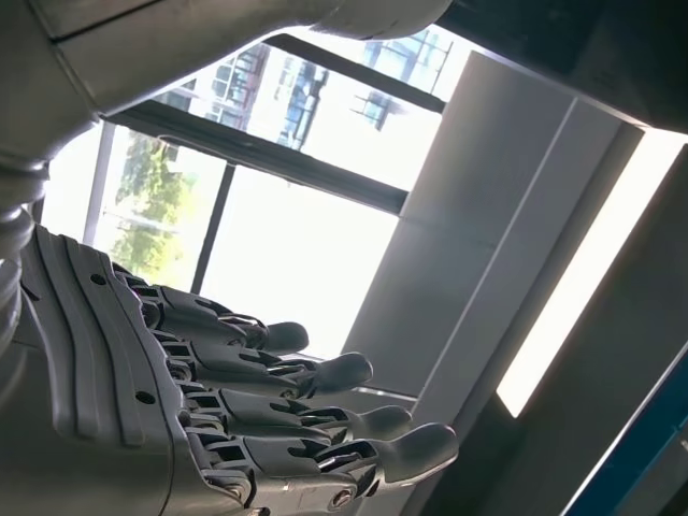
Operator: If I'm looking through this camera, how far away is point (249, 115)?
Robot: The depth is 1.88 m.
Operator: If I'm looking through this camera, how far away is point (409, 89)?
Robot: The depth is 1.86 m.
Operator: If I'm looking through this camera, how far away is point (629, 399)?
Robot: The depth is 1.63 m.
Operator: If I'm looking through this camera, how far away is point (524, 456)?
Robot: The depth is 1.94 m.
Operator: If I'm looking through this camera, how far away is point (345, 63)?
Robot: The depth is 1.83 m.
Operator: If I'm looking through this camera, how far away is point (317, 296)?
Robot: The depth is 2.09 m.
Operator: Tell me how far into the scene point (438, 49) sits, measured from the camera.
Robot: Looks like 1.85 m.
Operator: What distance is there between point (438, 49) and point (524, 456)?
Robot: ~1.72 m
